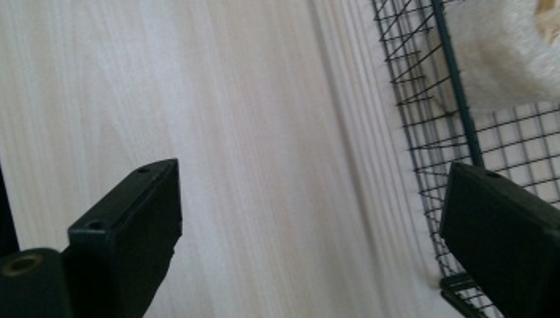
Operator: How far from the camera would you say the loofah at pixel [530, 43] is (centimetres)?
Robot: 12.8 centimetres
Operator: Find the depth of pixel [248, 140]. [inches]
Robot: 8.2 inches
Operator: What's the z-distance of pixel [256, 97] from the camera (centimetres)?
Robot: 20.8 centimetres
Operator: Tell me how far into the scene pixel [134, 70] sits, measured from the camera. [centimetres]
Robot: 20.9 centimetres
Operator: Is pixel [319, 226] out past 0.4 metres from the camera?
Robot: No
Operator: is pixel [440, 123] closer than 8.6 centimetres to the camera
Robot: No
